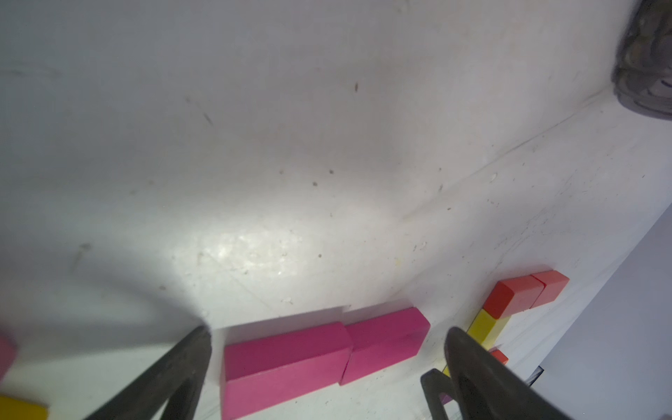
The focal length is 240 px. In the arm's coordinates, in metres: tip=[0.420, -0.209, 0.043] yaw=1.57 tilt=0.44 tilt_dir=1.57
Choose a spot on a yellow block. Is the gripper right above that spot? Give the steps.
Yellow block: at (486, 327)
Spot straight below the gripper: (311, 299)
Error right in the picture ≈ 0.164 m
Error up in the picture ≈ -0.102 m
Picture right, in the arm's axes = (cos(yaw), sin(yaw)) = (cos(1.57), sin(1.57)) = (0.001, 1.000)
Picture up, in the arm's axes = (-sin(yaw), cos(yaw)) = (-1.000, 0.001)
Move = error right × picture right + error up × picture up = 0.164 × (0.001, 1.000) + (-0.102) × (-1.000, 0.001) = (0.102, 0.164) m
New position = tip + move = (0.420, -0.209) + (0.102, 0.164) = (0.522, -0.045) m
Length of the move = √(0.102² + 0.164²) = 0.193 m
Lined up (within 0.02 m)? 0.193 ≥ 0.02, so no
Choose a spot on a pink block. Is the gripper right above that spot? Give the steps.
Pink block: at (278, 368)
Spot straight below the gripper: (311, 299)
Error right in the picture ≈ -0.021 m
Error up in the picture ≈ -0.016 m
Picture right, in the arm's axes = (cos(yaw), sin(yaw)) = (cos(1.57), sin(1.57)) = (0.001, 1.000)
Picture up, in the arm's axes = (-sin(yaw), cos(yaw)) = (-1.000, 0.001)
Move = error right × picture right + error up × picture up = -0.021 × (0.001, 1.000) + (-0.016) × (-1.000, 0.001) = (0.016, -0.021) m
New position = tip + move = (0.420, -0.209) + (0.016, -0.021) = (0.436, -0.230) m
Length of the move = √(0.016² + (-0.021)²) = 0.026 m
Lined up (within 0.02 m)? 0.026 ≥ 0.02, so no
